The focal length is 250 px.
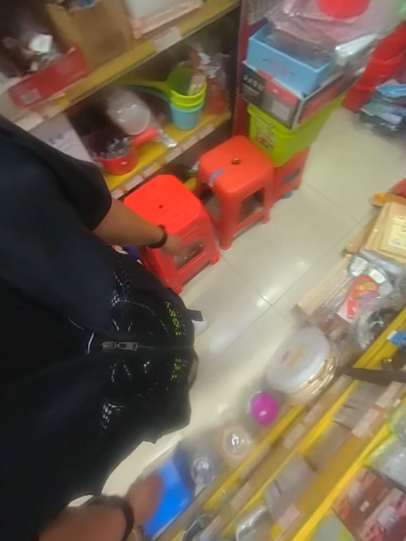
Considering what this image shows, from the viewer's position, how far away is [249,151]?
1.20 metres

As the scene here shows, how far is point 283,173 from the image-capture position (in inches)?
56.58

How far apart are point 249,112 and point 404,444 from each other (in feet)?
4.29

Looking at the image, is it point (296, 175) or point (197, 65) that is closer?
point (197, 65)

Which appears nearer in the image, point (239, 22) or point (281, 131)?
point (239, 22)

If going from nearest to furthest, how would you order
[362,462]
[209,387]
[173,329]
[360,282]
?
[173,329] → [362,462] → [360,282] → [209,387]

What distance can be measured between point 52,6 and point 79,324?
2.600ft

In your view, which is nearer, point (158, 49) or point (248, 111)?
point (158, 49)

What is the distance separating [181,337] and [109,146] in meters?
0.92

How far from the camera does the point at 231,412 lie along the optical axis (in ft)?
4.34

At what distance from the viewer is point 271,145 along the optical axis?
1.21m

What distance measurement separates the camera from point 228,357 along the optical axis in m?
1.54

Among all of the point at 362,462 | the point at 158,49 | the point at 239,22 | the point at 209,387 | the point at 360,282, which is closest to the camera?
the point at 362,462

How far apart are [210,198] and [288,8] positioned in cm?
91.4

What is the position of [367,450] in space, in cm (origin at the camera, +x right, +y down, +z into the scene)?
(41.1, 45.1, 61.6)

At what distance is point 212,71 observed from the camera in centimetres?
106.3

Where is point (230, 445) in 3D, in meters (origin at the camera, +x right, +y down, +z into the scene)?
(0.119, 0.753, 1.055)

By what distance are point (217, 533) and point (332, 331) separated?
960 mm

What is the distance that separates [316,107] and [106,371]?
1.23 meters

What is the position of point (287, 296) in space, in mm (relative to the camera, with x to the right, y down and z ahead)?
(495, 154, 1443)

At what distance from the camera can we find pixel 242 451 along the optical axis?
1.02m

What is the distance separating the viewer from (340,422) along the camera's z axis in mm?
829

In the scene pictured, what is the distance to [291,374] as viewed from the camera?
44.64 inches
